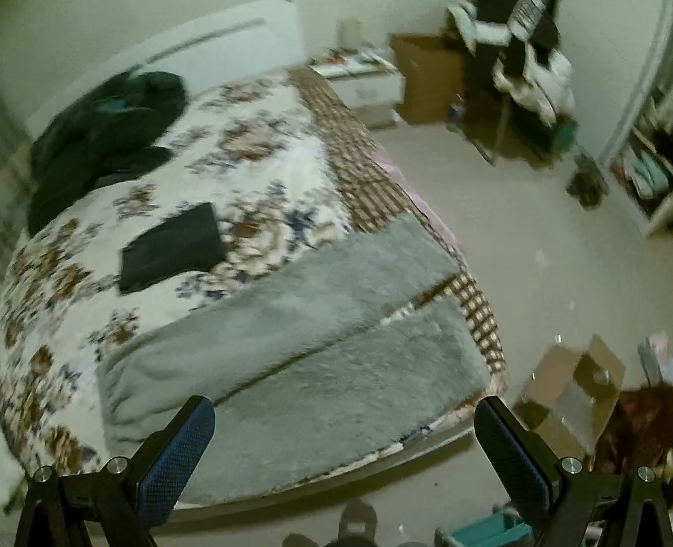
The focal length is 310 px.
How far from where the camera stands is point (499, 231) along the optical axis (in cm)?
131.1

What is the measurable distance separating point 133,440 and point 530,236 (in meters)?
1.69

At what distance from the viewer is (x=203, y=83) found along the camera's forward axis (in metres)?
1.35

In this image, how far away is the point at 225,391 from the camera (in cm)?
51.9

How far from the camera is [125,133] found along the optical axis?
2.919 ft

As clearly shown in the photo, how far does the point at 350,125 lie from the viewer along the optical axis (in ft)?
3.12

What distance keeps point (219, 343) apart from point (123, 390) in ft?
0.85

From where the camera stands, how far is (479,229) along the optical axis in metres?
1.32

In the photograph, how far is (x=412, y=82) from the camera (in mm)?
1583

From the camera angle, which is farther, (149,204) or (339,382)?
(149,204)

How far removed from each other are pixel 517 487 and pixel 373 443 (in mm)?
460

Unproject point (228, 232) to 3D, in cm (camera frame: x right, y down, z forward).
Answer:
(-26.1, -10.4, 71.7)

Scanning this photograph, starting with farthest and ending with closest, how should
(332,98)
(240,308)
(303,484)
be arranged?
(332,98) → (240,308) → (303,484)

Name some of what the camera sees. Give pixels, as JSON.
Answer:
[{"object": "cluttered rack", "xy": [518, 58]}]

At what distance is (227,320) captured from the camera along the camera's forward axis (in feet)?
1.96

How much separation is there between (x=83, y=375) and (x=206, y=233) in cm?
47.6

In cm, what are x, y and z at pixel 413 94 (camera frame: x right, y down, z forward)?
(45.7, -111.4, 162.9)

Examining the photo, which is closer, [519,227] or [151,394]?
[151,394]
